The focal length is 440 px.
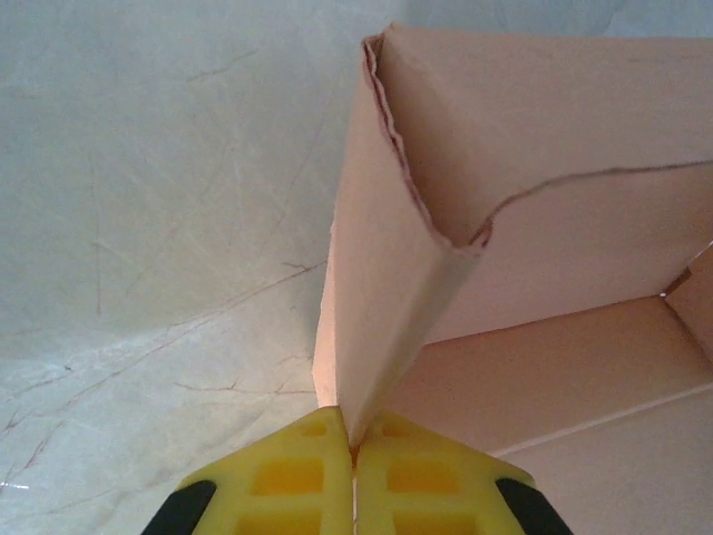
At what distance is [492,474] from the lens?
2.53 inches

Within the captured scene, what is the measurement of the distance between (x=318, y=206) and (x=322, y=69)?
1.30 inches

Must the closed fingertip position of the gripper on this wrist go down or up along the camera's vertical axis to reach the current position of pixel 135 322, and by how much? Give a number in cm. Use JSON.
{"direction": "up", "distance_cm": 2.3}

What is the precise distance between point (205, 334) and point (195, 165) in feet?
0.14

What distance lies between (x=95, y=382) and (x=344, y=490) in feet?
0.24

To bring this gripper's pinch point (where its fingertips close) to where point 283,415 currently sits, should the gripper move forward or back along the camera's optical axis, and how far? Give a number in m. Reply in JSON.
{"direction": "forward", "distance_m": 0.043}

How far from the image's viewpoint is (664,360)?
0.520 ft

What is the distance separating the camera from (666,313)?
0.17m

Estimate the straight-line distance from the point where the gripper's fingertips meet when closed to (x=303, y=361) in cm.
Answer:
4.3

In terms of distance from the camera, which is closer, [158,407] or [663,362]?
[158,407]

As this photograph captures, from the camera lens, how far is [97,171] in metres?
0.09

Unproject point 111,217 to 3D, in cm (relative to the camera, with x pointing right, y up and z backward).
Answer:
(-5.0, 1.1, -9.2)

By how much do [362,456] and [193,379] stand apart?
0.208 ft

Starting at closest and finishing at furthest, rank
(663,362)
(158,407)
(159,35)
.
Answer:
(159,35) → (158,407) → (663,362)

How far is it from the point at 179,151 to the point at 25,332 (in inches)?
1.98

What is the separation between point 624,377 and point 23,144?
0.18m

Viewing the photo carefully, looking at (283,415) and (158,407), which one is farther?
(283,415)

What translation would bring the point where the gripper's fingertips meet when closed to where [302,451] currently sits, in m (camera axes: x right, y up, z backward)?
(-0.009, 0.005, 0.021)

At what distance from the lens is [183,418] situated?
11.8cm

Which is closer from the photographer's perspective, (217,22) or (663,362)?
(217,22)

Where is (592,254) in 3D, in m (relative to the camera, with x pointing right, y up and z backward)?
(0.077, 0.005, -0.138)

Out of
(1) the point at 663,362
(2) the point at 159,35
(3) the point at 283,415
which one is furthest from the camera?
(1) the point at 663,362

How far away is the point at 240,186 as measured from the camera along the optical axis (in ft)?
0.34

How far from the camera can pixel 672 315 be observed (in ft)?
0.56

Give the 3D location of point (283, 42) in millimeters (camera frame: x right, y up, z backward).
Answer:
(-15, 50, -96)

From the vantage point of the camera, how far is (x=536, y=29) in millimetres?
130

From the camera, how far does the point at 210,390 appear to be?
0.12 meters
